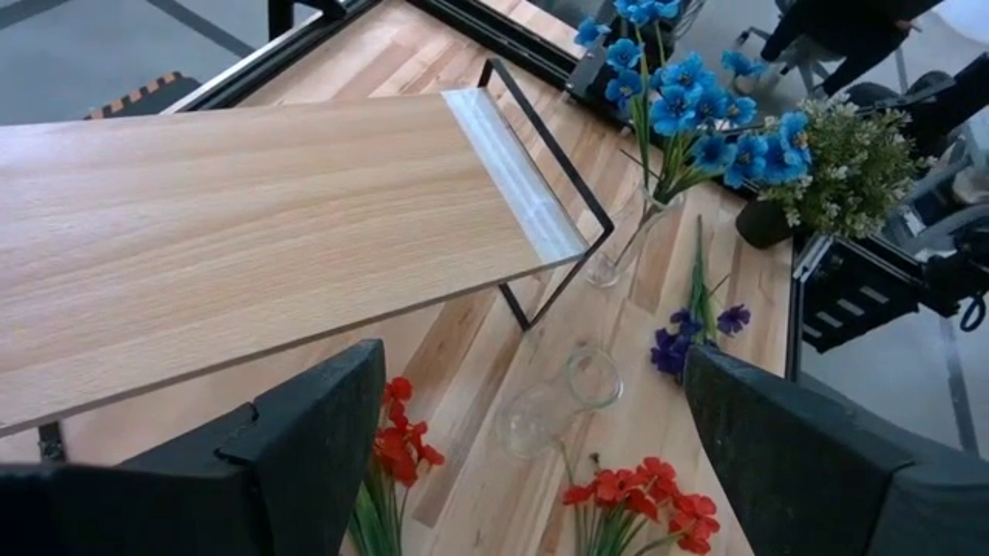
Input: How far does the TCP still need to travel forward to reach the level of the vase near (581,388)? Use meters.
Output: 0.228
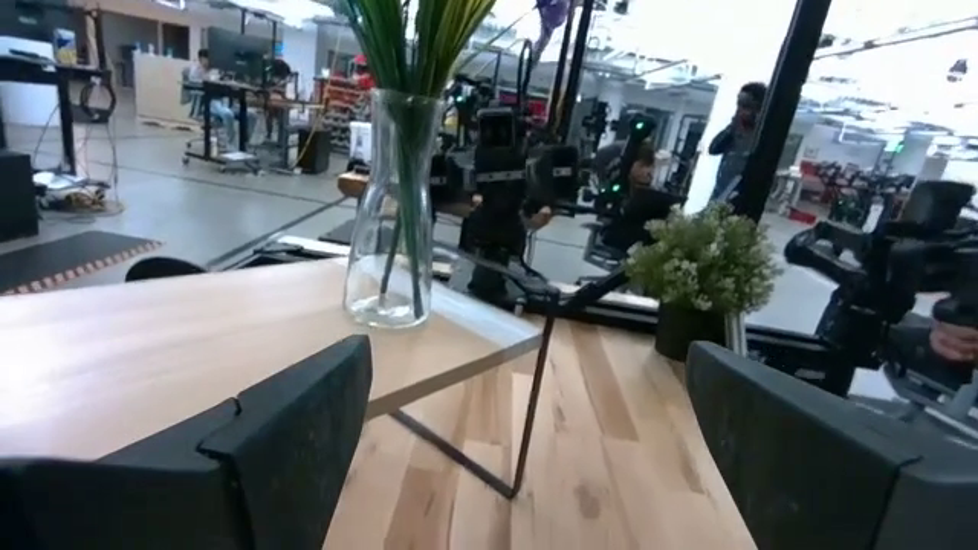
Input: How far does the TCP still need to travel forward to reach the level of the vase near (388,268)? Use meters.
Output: 0.197
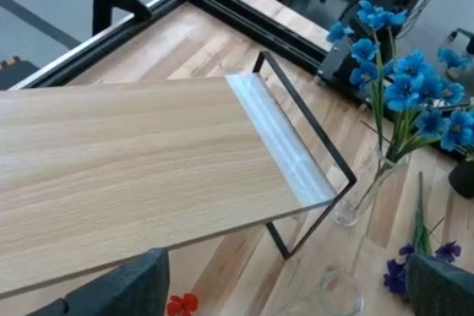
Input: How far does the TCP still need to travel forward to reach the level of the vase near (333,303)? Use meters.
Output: 0.226
